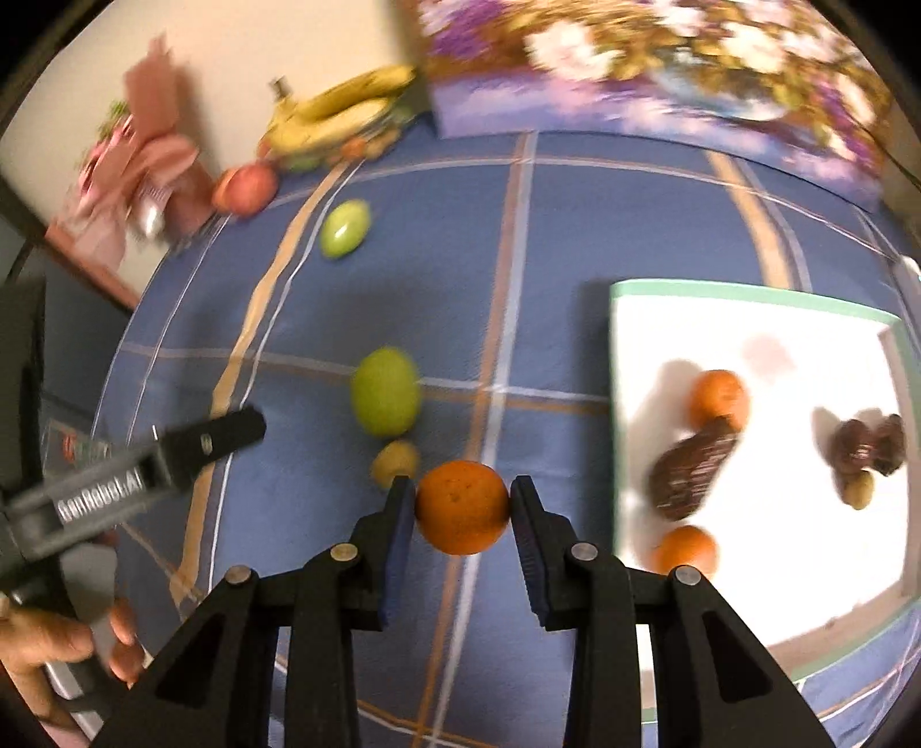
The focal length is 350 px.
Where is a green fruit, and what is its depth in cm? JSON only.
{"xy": [385, 380], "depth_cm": 18.1}
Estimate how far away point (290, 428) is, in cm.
22.3
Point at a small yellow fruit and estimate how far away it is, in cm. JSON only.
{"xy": [398, 458], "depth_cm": 18.0}
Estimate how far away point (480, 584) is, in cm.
16.1
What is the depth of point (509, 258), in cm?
22.7
